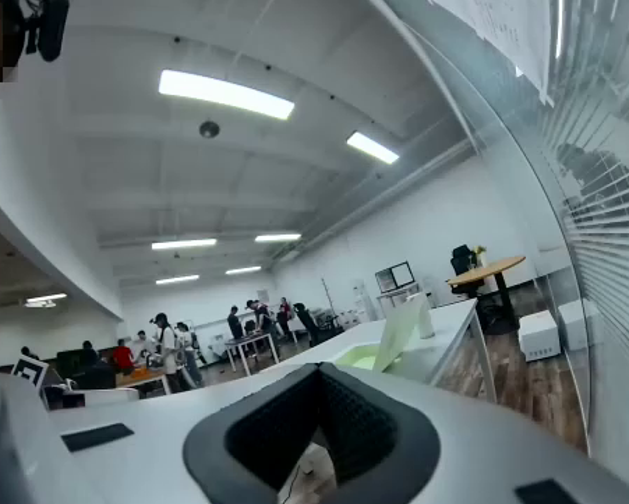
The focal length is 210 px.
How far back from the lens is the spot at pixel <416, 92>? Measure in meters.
2.929 m.
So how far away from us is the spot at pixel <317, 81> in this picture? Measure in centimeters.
242.6 cm.
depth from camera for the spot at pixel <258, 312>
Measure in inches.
193.9 in.
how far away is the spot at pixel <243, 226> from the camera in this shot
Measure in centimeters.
577.2 cm.
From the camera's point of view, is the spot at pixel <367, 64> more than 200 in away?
No.
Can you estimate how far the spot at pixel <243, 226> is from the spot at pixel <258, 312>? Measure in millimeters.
2412 mm.
